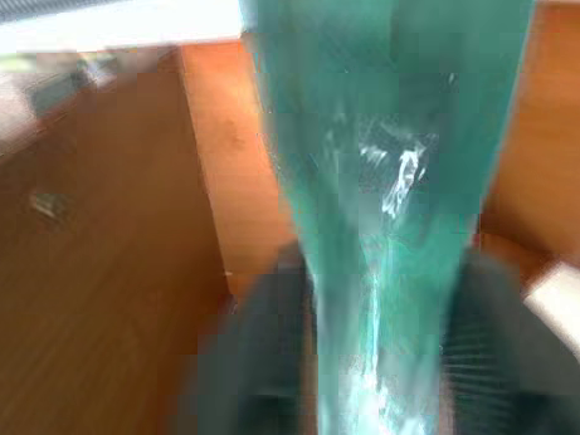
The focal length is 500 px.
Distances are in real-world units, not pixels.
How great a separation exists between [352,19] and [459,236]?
0.035 m

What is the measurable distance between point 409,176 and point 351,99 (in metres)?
0.014

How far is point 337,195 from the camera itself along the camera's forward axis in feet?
0.238

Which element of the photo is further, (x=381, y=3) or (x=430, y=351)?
(x=430, y=351)

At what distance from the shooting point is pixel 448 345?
0.079 metres

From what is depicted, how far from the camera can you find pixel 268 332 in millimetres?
70

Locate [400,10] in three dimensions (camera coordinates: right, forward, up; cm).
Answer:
(1.4, 6.3, 2.7)

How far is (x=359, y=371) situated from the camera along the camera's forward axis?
0.088 metres

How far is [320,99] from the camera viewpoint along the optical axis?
0.067m

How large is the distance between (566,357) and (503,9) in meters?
0.048

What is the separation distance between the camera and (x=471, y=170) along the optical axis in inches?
2.73

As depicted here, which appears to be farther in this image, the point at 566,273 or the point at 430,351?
the point at 566,273

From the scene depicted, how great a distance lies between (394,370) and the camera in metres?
0.086

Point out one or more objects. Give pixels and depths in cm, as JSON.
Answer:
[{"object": "glossy teal cover", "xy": [395, 101], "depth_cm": 6.6}]

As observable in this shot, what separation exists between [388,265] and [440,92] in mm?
27

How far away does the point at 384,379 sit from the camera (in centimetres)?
8.8

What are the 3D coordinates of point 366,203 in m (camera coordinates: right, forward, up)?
(0.011, 0.072, 0.002)
